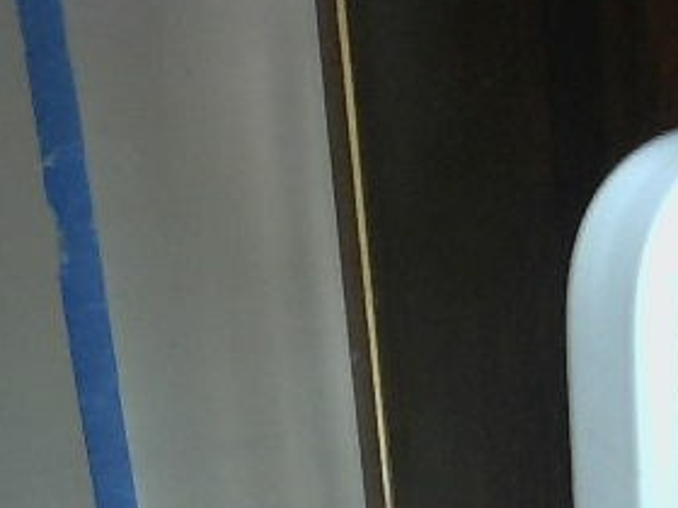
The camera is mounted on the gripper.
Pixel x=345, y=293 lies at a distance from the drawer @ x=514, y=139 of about 3 inches.
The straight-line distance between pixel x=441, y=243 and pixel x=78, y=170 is 3 inches.
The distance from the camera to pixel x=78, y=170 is 10 inches.
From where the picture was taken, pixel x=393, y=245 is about 10 inches away.
